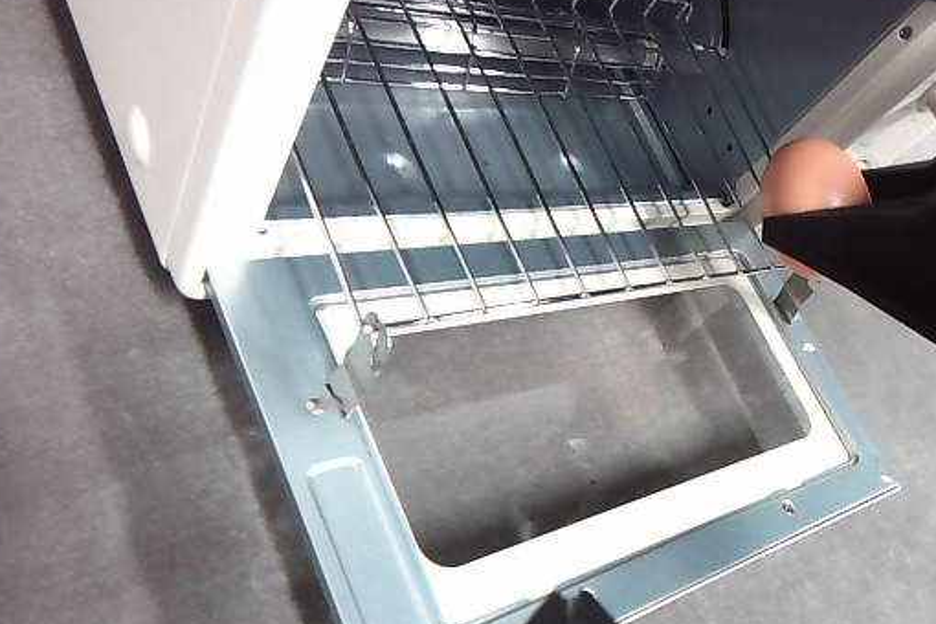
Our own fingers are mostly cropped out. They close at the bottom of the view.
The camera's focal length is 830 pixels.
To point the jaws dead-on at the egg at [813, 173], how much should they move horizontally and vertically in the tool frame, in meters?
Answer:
right: 0.096 / up: 0.044
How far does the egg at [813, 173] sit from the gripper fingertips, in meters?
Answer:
0.264
